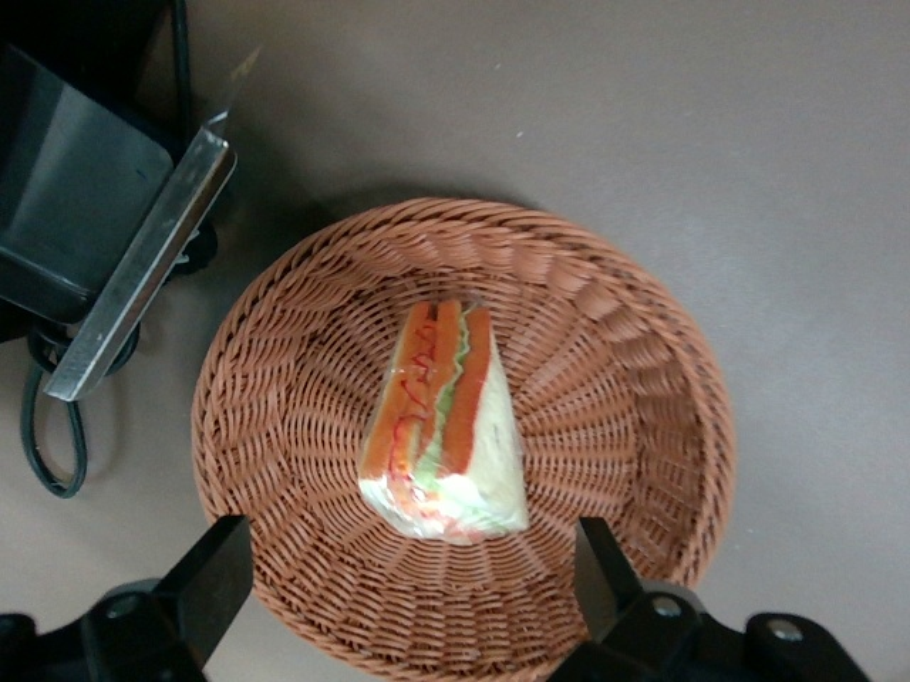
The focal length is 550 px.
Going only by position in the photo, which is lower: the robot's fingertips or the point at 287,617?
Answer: the point at 287,617
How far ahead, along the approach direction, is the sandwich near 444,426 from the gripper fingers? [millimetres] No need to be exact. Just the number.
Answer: 64
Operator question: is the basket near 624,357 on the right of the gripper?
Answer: yes
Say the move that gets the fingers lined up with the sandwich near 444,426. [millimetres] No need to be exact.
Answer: 7 to the right; 10 up
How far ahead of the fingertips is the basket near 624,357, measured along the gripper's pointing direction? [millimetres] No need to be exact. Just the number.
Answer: 151
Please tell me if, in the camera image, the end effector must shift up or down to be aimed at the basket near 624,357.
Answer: up
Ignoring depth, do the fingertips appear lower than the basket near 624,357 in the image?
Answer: yes
